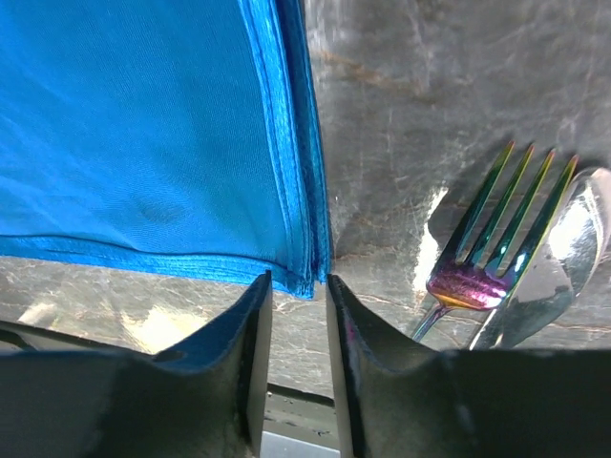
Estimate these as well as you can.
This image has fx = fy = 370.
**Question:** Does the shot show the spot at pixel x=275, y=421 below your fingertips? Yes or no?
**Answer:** Yes.

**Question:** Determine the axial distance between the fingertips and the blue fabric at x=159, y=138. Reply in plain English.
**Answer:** That'd be 2.3 cm.

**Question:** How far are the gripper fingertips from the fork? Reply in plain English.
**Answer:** approx 6.0 cm

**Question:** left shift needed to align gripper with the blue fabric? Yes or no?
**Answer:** yes

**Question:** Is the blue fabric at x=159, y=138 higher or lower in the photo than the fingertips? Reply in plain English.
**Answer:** In the photo, the blue fabric at x=159, y=138 appears higher than the fingertips.

